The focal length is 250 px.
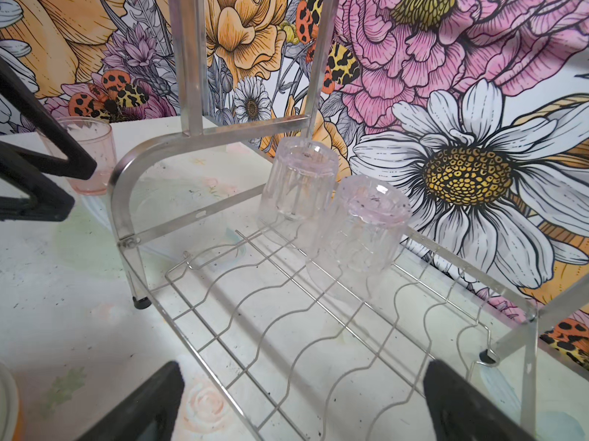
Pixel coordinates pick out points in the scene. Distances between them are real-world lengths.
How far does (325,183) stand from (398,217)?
0.250 ft

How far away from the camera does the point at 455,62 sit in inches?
12.01

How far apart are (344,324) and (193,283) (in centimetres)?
17.7

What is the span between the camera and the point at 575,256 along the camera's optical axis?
0.921 feet

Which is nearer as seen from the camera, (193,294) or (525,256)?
(193,294)

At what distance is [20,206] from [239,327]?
18.6cm

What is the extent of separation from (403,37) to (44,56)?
59.8 cm

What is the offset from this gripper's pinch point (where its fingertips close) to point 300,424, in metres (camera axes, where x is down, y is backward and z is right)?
(0.106, -0.108, 0.003)

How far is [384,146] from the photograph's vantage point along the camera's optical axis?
0.399 metres

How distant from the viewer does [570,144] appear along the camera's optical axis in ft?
0.847

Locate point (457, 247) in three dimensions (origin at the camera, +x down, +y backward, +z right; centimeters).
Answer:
(4.1, -37.0, 25.3)

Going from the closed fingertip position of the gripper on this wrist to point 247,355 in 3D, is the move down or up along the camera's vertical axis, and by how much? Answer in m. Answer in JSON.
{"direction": "down", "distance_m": 0.067}

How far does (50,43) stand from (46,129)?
0.468 metres

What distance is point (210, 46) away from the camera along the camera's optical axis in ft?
2.008

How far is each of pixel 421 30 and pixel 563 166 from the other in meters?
0.224

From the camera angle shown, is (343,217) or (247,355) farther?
(247,355)

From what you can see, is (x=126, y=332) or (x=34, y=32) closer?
(x=126, y=332)

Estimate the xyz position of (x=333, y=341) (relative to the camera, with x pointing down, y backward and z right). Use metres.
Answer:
(0.123, -0.258, 0.042)

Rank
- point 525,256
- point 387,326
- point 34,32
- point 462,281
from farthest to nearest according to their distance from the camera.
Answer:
point 34,32 → point 462,281 → point 525,256 → point 387,326

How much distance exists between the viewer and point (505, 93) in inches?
11.11

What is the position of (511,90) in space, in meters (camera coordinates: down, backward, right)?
(-0.137, -0.278, 0.246)

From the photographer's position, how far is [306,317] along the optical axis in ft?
0.901

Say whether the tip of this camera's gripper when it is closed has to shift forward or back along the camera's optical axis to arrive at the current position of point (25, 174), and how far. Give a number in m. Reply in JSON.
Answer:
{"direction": "forward", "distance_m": 0.030}

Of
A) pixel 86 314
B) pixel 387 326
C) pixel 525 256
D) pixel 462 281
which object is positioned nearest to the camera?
pixel 86 314

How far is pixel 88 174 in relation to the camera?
186mm

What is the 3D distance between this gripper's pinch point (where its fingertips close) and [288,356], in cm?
16.5

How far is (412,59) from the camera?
335mm
